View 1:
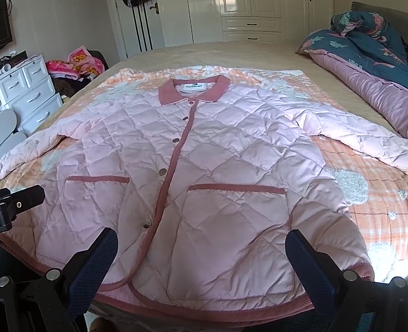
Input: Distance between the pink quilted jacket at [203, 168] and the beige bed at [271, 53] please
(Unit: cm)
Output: Approximately 120.7cm
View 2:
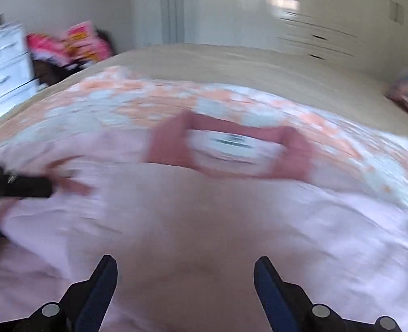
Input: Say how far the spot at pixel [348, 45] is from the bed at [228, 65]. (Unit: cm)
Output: Approximately 184.3cm
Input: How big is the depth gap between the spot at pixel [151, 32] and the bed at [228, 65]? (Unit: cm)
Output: Approximately 200.7cm
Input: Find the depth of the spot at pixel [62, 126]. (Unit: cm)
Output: Approximately 45.1cm
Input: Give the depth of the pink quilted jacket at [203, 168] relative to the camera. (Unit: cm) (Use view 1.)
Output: Approximately 33.7cm
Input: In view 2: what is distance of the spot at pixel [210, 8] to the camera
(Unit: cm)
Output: Approximately 213.2cm
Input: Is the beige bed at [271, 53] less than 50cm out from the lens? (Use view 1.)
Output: Nope
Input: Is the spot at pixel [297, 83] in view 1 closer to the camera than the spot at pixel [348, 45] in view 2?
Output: Yep
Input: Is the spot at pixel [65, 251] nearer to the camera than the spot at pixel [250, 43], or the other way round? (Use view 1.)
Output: The spot at pixel [65, 251]
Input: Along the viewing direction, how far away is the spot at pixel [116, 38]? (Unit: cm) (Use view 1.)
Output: Approximately 286.6cm
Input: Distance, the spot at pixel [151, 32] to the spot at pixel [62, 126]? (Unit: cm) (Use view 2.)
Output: Approximately 303.4cm
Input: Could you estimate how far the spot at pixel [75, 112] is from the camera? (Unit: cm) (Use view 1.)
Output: Approximately 68.7cm
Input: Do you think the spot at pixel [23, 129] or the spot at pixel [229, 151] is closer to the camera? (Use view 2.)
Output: The spot at pixel [229, 151]
